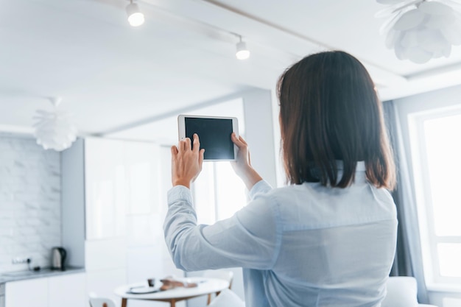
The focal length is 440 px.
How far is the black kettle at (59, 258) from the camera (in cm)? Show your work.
Edge pixels: (59, 246), (57, 269)
Physical size: about 27.3 cm
Size in pixels = sqrt((59 - 57)^2 + (269 - 246)^2) = 23 px
Distance from the camera = focal length * physical size / size in pixels = 440 * 27.3 / 23 = 522.3 cm
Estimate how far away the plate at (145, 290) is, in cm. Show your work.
Edge pixels: (126, 292), (159, 288)
Physical size: about 30.8 cm
Size in pixels = sqrt((159 - 126)^2 + (292 - 288)^2) = 33 px
Distance from the camera = focal length * physical size / size in pixels = 440 * 30.8 / 33 = 410.7 cm
